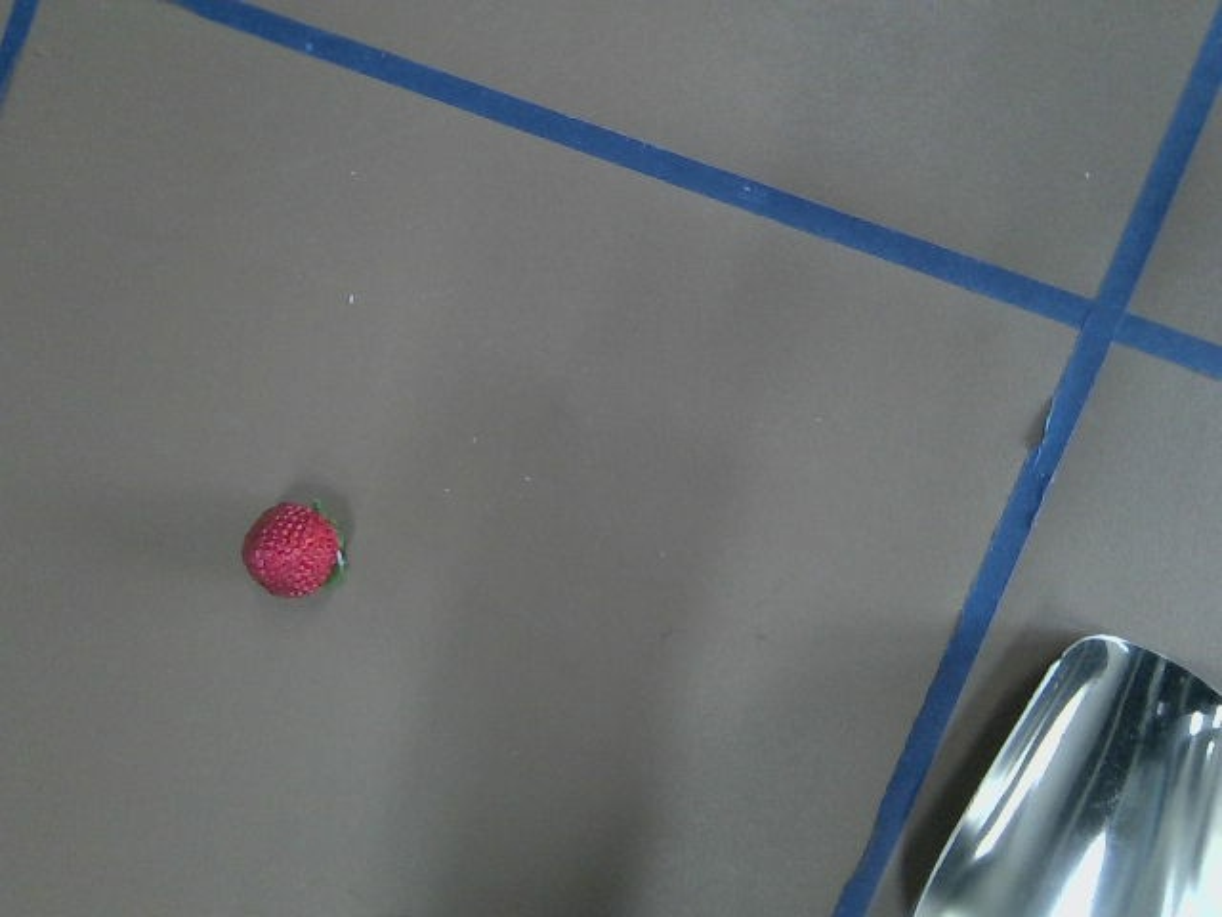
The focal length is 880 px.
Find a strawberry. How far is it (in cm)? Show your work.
Location: (294, 545)
Edges: (269, 510), (316, 589)
Size in the image = √((316 − 269)² + (589 − 510)²) = 92 px
Actual size ≈ 3.1 cm
Depth = focal length × actual size / size in the image = 880 × 3.1 / 92 = 29.7 cm
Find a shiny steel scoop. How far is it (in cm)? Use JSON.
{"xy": [1093, 820], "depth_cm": 27.7}
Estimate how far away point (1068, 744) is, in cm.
27.7
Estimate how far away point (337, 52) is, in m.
0.312
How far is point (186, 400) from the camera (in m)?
0.323
